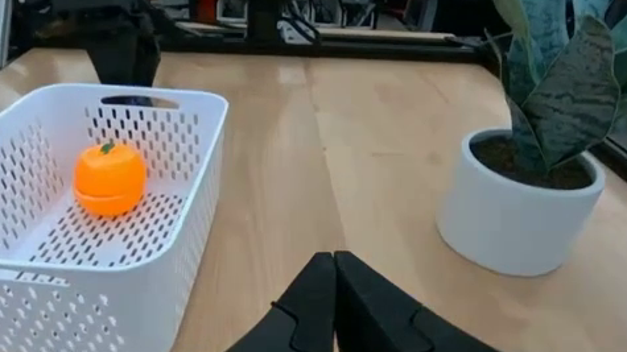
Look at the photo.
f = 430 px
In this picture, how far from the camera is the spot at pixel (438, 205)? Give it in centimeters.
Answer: About 37.5 cm from the camera.
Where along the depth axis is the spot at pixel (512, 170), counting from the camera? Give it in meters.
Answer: Looks like 0.307 m.
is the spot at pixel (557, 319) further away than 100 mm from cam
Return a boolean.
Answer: True
